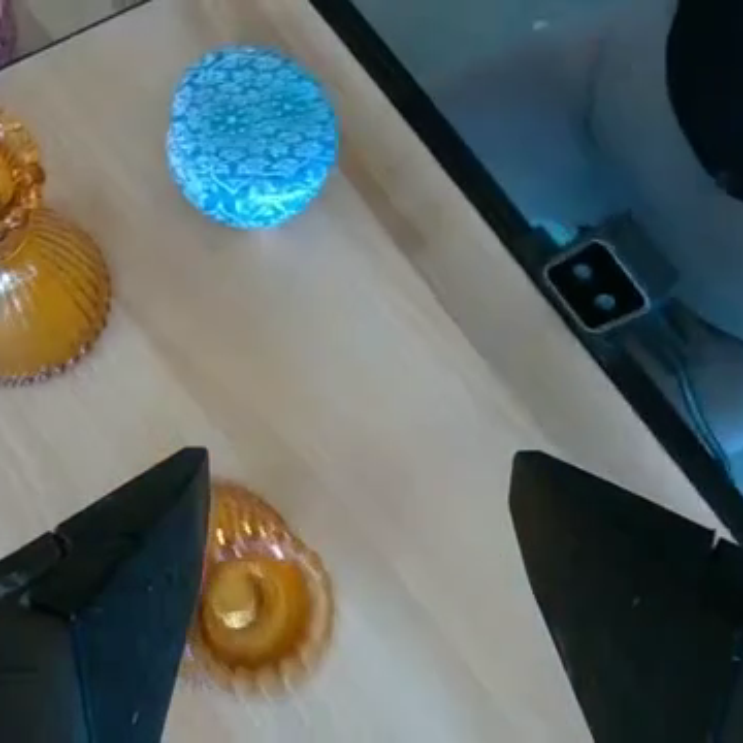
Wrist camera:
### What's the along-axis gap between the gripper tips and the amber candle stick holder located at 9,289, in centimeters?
10.1 cm

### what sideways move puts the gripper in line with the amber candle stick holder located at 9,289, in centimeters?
left by 10.0 cm

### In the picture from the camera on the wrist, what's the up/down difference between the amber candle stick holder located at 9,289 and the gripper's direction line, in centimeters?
up by 1.1 cm

